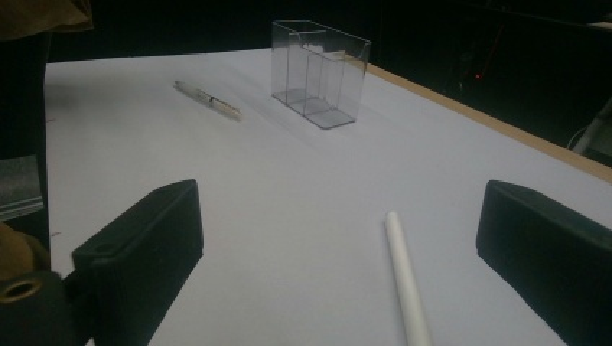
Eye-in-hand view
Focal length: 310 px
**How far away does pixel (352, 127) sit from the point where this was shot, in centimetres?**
40.5 centimetres

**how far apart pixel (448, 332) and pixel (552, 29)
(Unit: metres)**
1.196 metres

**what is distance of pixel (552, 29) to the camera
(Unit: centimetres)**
99.0 centimetres

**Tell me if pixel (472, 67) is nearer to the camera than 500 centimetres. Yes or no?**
yes

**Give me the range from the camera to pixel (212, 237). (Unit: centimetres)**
23.3 centimetres

